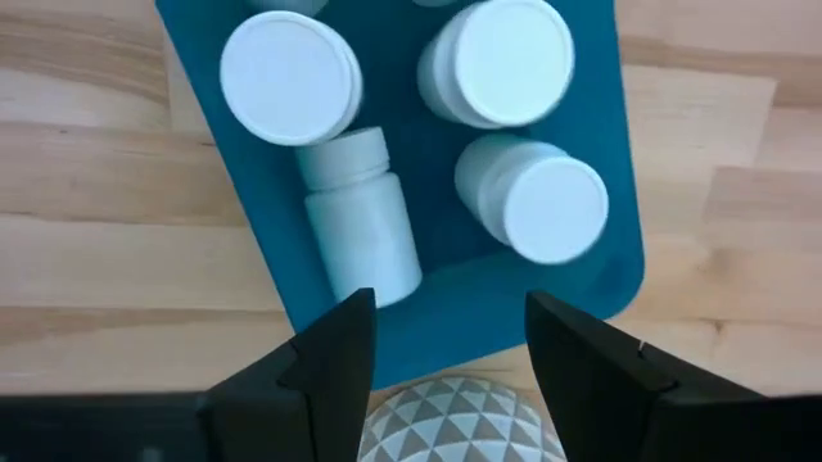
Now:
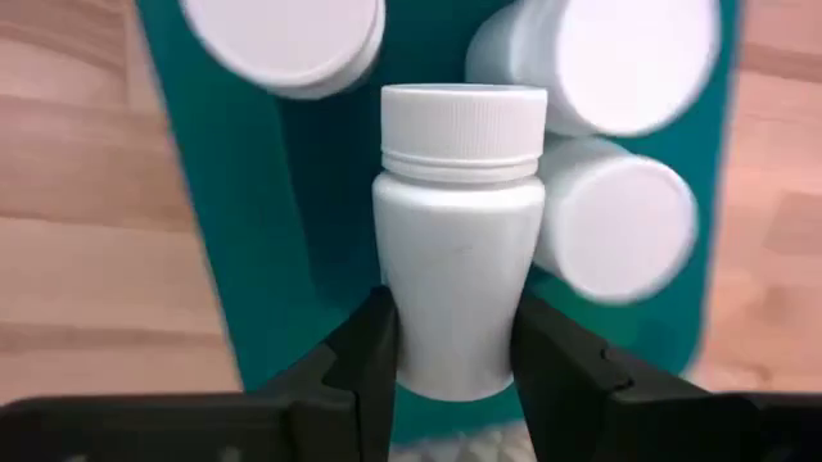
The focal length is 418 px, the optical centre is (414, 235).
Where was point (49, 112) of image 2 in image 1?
[110, 137]
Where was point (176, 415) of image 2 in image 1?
on the gripper
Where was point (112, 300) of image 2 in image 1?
[162, 286]
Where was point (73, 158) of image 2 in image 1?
[129, 172]
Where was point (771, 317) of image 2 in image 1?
[718, 276]
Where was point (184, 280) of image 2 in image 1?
[219, 266]
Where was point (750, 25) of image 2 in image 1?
[672, 30]
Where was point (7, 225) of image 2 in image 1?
[80, 228]
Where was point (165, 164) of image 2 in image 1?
[201, 173]
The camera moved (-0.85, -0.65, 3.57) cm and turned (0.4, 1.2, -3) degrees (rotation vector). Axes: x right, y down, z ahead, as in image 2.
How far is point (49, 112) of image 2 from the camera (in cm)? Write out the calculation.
In image 1: (110, 137)
Lens distortion: small
With the camera's turn undone = (110, 137) rotated by (-0.4, -1.2, 3) degrees = (103, 122)
Shift in x = 103 - 49 = 54 px
Pixels from centre = 103 - 414 = -311 px
Depth = (focal length · move right - pixels from centre · move ahead) / shift = (418 · (-0.85) - (-311) · 3.57) / 54 = (-355.3 - (-1110.27)) / 54 = 754.97 / 54 = 14.0 cm
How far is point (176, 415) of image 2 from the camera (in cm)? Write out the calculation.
In image 1: it moves with the camera, so can't triangulate
Depth ≈ 3.5 cm
